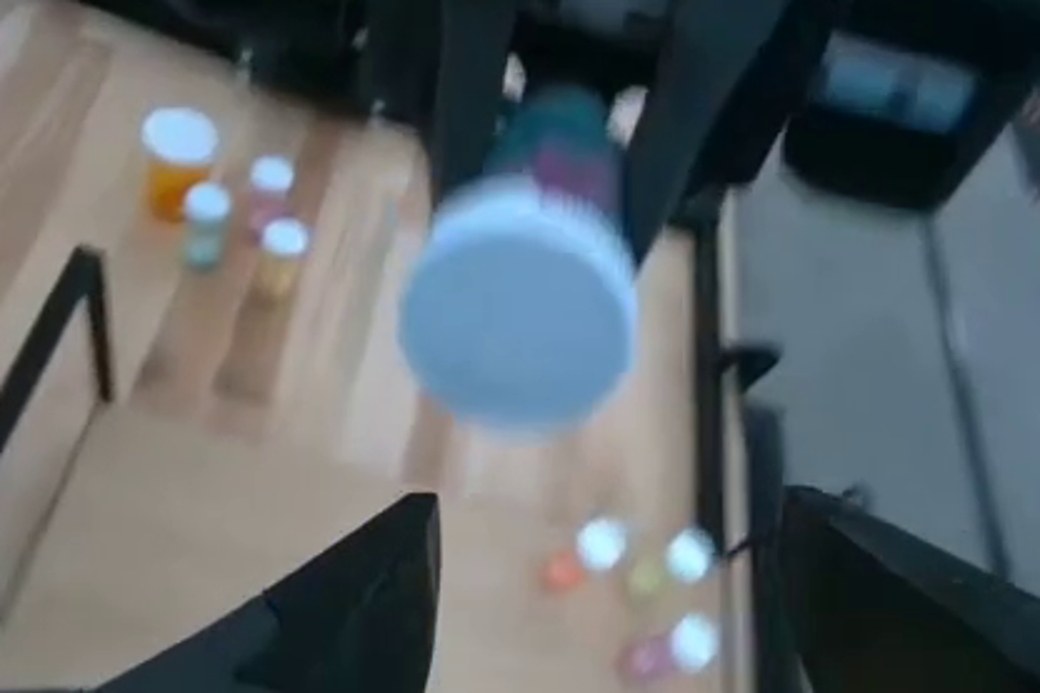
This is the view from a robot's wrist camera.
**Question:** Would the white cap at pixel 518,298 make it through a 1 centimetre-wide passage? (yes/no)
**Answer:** no

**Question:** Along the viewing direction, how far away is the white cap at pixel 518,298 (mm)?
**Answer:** I'd estimate 86 millimetres.

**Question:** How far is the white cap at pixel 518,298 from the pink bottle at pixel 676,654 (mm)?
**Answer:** About 398 millimetres.

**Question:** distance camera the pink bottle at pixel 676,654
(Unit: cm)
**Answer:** That's 44.3 centimetres.

